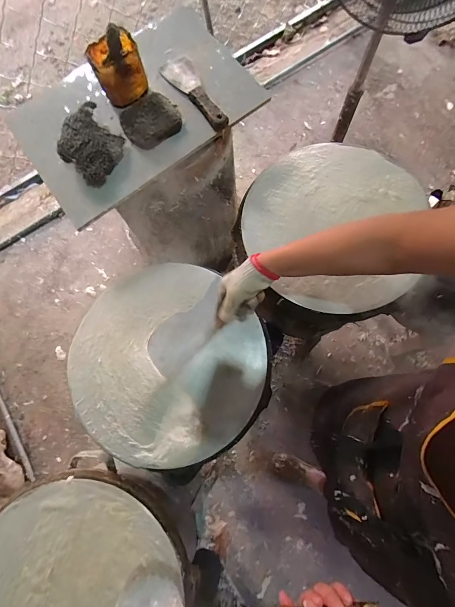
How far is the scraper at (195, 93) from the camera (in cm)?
66.7
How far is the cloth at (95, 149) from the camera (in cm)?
63.8
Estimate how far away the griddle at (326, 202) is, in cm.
68.3
